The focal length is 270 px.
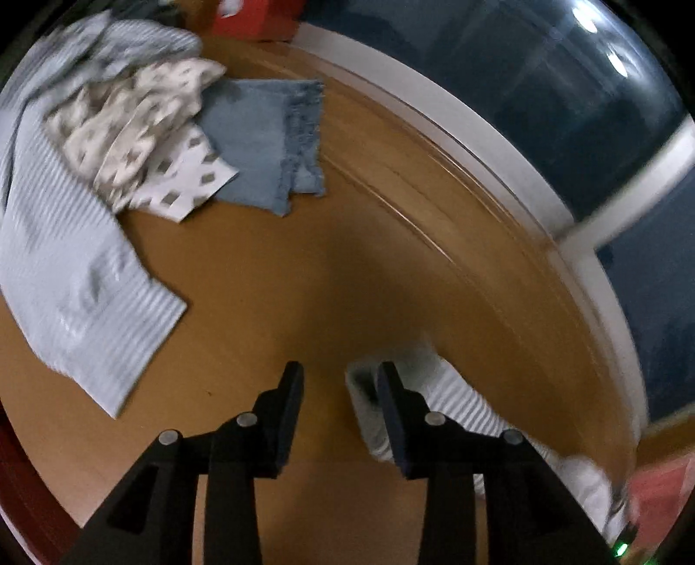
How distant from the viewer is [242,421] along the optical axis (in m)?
0.08
